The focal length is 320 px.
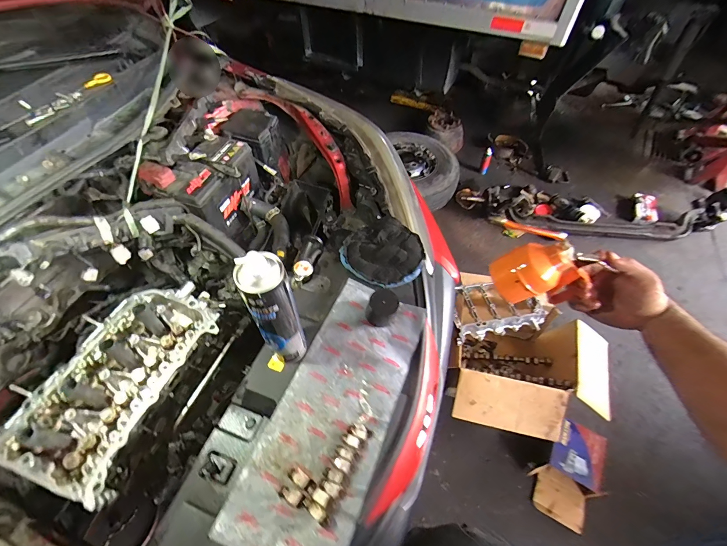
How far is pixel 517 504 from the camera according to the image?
4.047ft

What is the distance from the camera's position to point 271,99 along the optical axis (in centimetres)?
100.0

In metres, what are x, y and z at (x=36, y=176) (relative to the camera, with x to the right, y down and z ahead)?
(-0.626, -0.185, 0.619)

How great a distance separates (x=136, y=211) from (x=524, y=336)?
5.021 feet

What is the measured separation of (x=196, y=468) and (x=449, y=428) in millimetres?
1096

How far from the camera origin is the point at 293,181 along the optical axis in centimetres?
99.0

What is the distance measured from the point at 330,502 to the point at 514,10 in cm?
224.2

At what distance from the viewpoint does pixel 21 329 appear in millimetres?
796

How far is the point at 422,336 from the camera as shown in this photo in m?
0.658

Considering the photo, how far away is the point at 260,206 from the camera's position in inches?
35.86

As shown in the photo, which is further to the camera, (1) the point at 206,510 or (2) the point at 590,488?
(2) the point at 590,488

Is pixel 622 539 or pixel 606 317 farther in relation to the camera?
pixel 622 539

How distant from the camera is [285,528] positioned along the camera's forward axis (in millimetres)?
467

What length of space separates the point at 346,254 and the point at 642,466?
4.989 ft

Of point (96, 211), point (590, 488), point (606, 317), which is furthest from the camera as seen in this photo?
point (590, 488)

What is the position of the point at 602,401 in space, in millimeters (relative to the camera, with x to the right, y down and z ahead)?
(870, 470, 1180)

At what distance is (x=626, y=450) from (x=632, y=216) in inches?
55.29

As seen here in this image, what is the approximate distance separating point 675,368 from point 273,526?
0.575m

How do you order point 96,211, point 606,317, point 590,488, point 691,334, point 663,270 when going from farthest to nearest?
point 663,270, point 590,488, point 96,211, point 606,317, point 691,334

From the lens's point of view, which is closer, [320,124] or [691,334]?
[691,334]

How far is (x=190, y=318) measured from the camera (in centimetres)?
77.9

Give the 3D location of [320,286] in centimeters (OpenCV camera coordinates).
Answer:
(-9.6, 2.9, 72.9)

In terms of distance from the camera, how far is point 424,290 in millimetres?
734
